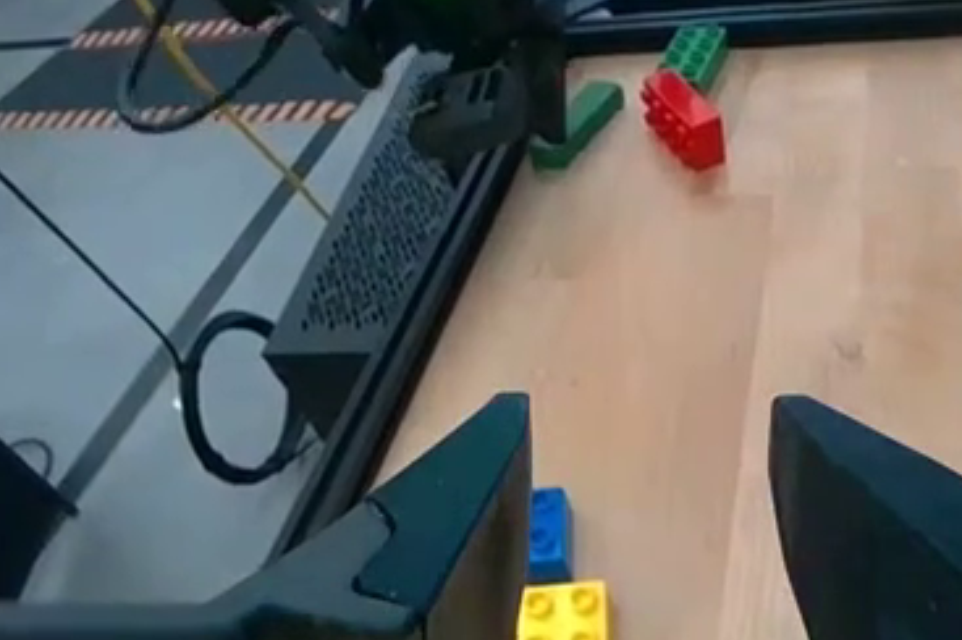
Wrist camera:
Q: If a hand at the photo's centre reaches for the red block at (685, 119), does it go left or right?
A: right
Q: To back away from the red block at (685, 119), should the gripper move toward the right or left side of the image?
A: left
